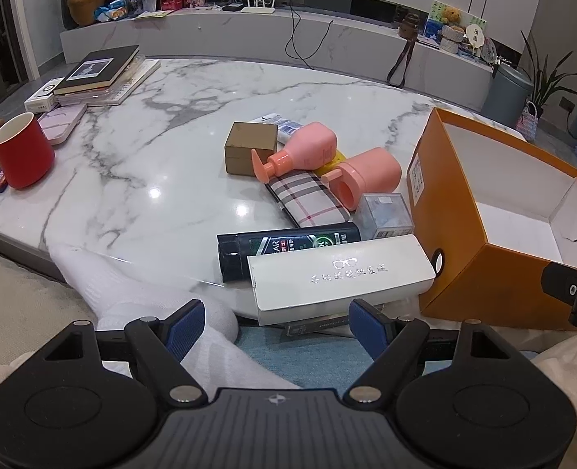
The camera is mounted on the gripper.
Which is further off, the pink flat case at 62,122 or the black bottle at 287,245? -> the pink flat case
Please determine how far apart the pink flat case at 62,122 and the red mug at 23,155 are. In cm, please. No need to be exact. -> 16 cm
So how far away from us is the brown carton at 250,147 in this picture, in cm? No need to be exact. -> 35 cm
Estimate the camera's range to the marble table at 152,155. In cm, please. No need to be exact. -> 40 cm
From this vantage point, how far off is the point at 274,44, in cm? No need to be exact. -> 160 cm
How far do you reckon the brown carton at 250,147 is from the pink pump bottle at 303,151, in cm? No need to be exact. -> 6 cm
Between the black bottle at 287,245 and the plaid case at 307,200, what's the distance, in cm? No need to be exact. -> 8 cm
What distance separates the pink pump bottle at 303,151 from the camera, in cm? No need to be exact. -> 34 cm
